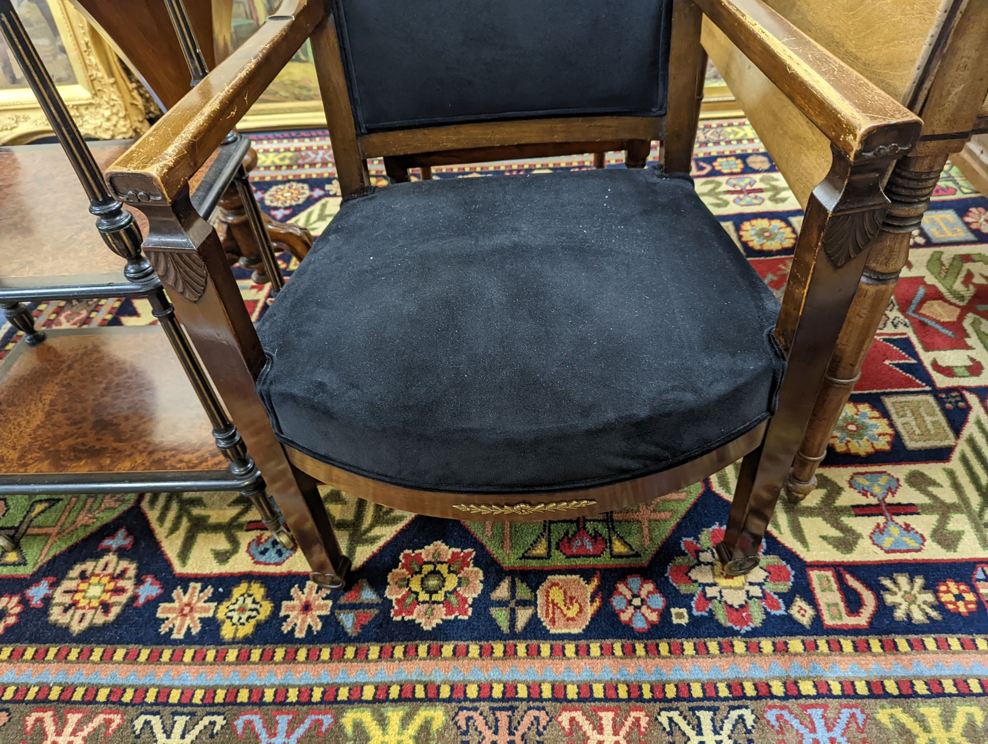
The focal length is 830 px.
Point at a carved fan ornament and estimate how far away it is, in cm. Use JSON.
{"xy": [851, 234], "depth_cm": 72.4}
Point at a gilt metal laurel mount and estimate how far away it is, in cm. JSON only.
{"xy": [524, 507], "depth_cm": 83.2}
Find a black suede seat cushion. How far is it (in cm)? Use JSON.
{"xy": [519, 335], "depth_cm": 81.5}
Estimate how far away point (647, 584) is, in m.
1.094
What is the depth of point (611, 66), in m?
1.027
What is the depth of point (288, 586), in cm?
113.2
